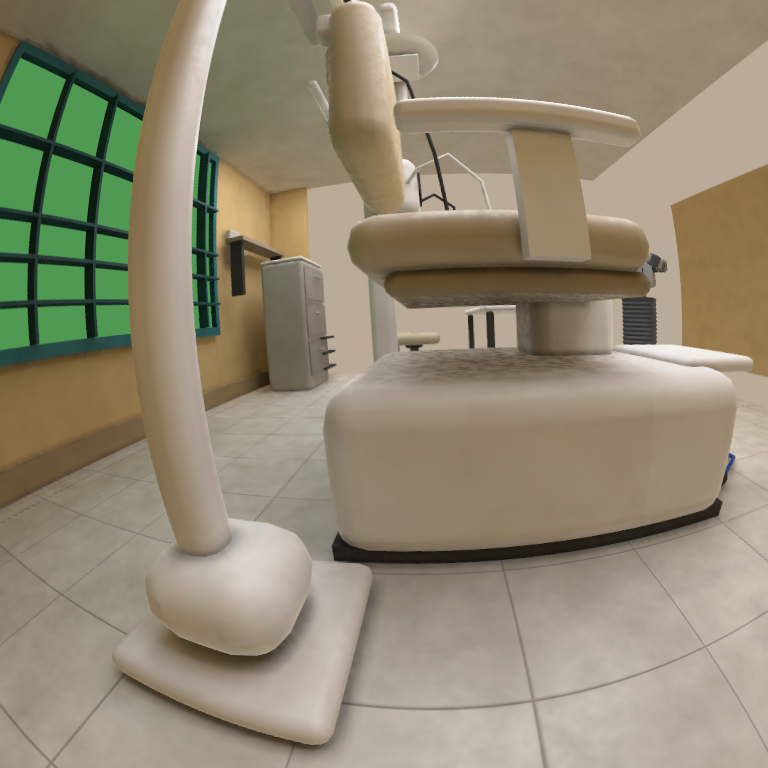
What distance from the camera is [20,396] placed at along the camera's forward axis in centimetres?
122.6

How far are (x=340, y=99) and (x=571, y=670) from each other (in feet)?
5.484

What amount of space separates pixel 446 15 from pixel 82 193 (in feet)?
9.513

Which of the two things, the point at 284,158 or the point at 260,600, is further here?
the point at 284,158

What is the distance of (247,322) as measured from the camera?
13.935ft

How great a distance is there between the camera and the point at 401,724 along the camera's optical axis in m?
0.423

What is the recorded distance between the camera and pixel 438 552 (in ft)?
3.061

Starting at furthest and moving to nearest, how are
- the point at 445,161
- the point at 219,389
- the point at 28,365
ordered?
the point at 445,161
the point at 219,389
the point at 28,365

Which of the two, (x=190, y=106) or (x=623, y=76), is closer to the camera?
(x=190, y=106)

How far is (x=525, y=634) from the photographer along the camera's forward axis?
614 millimetres

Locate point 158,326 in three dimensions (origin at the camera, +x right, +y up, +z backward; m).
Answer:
(-0.375, 0.096, -0.483)

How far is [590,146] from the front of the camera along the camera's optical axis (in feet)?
10.199

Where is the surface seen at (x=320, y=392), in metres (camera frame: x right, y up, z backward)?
(-0.722, -0.097, -3.871)

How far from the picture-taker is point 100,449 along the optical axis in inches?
72.04

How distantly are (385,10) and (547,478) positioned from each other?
243.4 cm

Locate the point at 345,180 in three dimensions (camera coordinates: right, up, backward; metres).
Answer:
(-0.584, 3.085, -4.577)

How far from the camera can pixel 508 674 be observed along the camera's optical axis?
51.0cm

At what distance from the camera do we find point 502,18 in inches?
53.11

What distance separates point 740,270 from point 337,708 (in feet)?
21.288

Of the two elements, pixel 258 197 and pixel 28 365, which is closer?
pixel 28 365

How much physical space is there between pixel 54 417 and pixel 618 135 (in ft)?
9.935

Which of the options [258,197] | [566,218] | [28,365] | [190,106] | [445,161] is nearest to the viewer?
[190,106]

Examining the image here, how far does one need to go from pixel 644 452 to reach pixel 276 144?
4363mm
